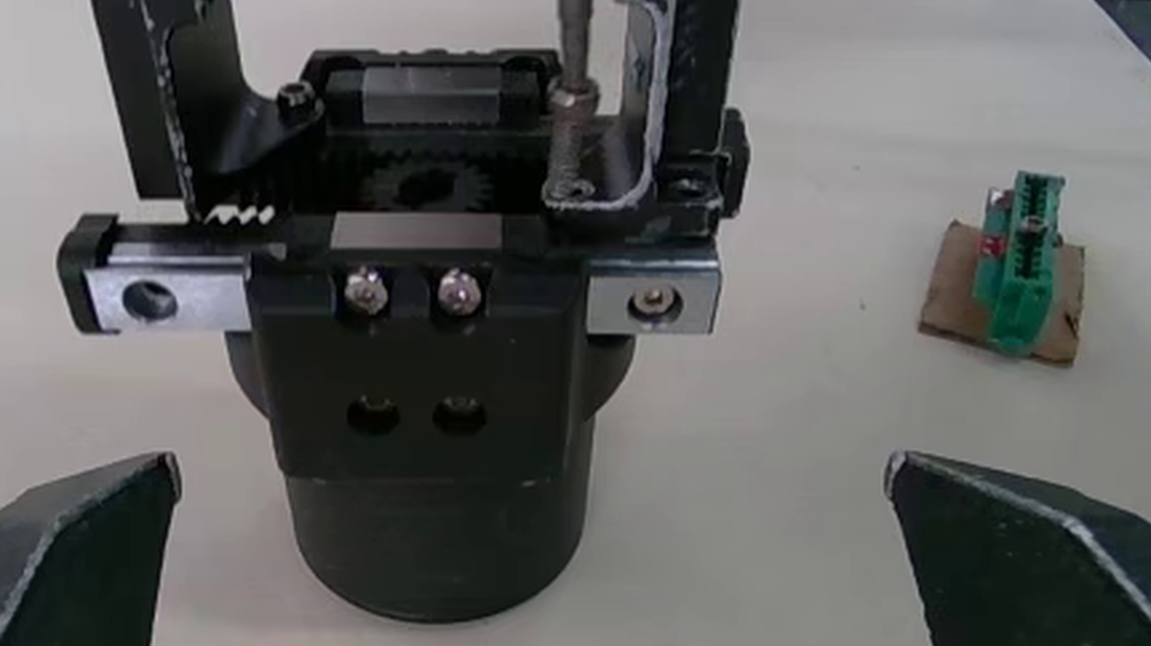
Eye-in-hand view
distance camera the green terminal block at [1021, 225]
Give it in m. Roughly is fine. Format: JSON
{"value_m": 0.20}

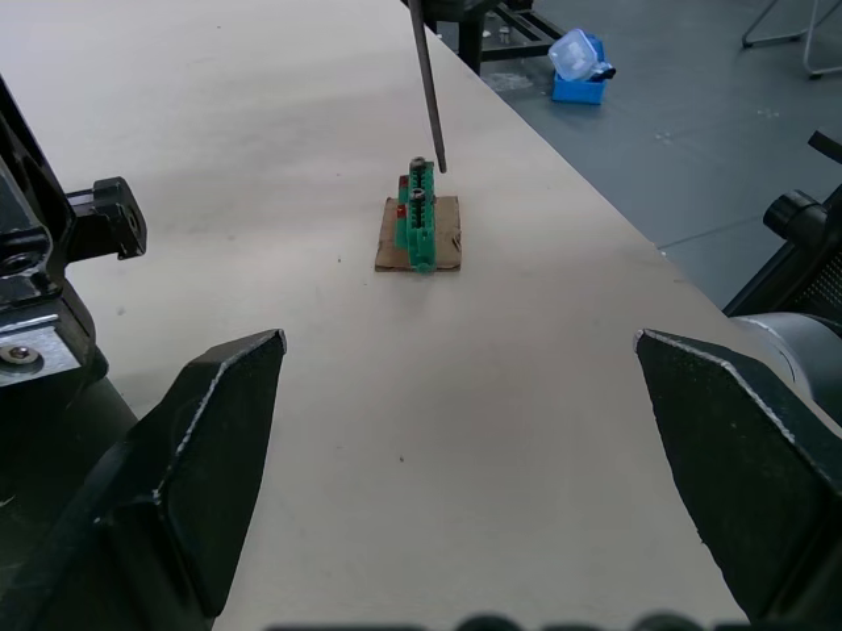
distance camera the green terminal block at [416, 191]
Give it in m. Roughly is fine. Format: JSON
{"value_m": 0.17}

